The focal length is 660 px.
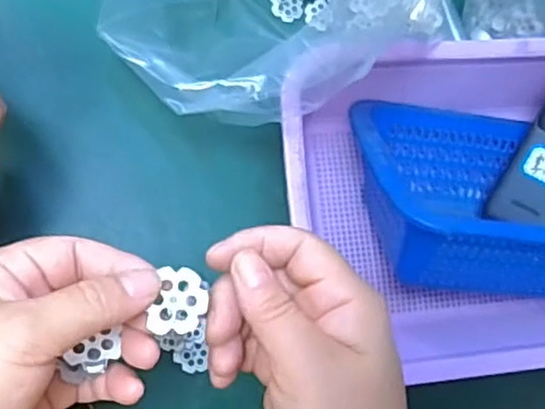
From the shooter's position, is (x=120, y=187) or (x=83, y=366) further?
(x=120, y=187)

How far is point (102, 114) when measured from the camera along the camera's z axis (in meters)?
0.479

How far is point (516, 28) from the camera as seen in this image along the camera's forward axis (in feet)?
1.750

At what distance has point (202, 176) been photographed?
49.3 centimetres

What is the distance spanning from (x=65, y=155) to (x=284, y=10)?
0.203m

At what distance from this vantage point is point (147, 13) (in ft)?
1.459

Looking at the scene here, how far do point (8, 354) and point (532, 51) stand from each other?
405 millimetres

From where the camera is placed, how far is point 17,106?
1.523 feet

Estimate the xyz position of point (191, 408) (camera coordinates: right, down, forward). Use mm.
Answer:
(-58, 144, 460)

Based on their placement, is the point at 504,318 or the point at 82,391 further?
the point at 504,318

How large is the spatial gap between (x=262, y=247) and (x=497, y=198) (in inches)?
10.86

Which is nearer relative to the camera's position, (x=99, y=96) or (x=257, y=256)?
(x=257, y=256)

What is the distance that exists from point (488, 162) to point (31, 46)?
0.357 metres

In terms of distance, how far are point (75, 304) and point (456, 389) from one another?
1.209ft

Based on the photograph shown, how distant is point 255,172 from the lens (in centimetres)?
49.8

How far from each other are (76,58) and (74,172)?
0.083 meters

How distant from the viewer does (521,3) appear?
53.7 centimetres

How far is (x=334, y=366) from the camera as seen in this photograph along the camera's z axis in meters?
0.245

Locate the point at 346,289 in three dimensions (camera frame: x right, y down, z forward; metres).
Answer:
(0.029, 0.034, 0.265)

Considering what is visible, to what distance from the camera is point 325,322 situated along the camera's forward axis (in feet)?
0.861

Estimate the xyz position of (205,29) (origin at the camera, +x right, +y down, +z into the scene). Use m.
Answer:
(-0.051, -0.129, 0.489)
